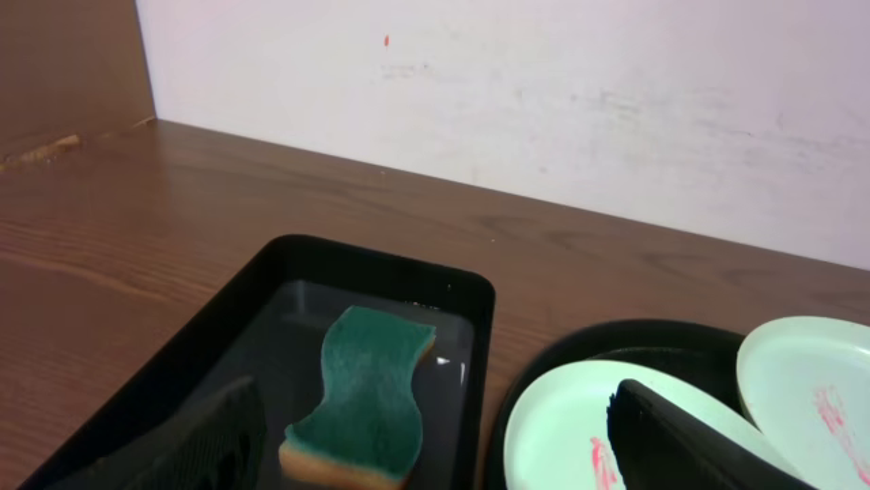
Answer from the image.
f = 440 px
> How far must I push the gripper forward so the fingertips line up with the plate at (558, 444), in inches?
Approx. 4.8 in.
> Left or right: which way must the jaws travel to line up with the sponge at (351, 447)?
Left.
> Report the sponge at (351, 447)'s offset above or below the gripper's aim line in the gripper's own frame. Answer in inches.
The up/down offset of the sponge at (351, 447) from the tool axis, in the gripper frame, is 4.8 in down.
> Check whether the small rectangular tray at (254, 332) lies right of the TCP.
no
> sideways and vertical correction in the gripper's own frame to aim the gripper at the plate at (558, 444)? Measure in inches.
The sideways and vertical offset from the gripper's axis to the plate at (558, 444) is 3.0 in to the right and 6.3 in down.
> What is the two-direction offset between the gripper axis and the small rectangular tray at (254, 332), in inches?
You'd move 5.4 in to the left and 5.1 in down.
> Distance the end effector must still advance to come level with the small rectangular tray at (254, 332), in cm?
It's 19.4 cm.
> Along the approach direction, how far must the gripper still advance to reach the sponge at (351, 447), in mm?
Roughly 89 mm.
